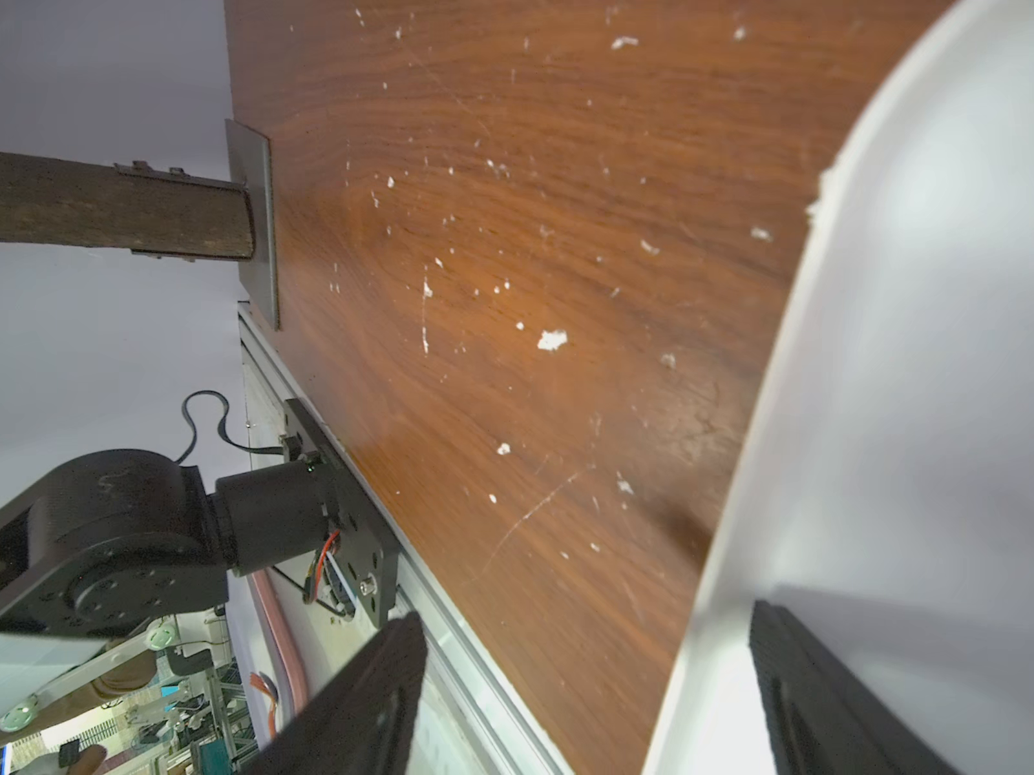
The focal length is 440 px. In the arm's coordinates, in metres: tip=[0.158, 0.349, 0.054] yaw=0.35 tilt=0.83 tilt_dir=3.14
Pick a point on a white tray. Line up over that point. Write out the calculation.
White tray: at (974, 337)
Spot straight below the gripper: (650, 571)
Error right in the image: about 0.056 m
Error up in the image: about 0.064 m
Image right, in the arm's axes = (cos(yaw), sin(yaw)) = (cos(0.35), sin(0.35)) = (0.939, 0.343)
Image up, in the arm's axes = (-sin(yaw), cos(yaw)) = (-0.343, 0.939)
Move = error right * image right + error up * image up = 0.056 * (0.939, 0.343) + 0.064 * (-0.343, 0.939) = (0.031, 0.079) m
Target = tip + move = (0.158, 0.349) + (0.031, 0.079) = (0.189, 0.428) m
Length of the move = sqrt(0.031^2 + 0.079^2) = 0.085 m
Lined up already (within 0.02 m)? 0.085 >= 0.02, so no
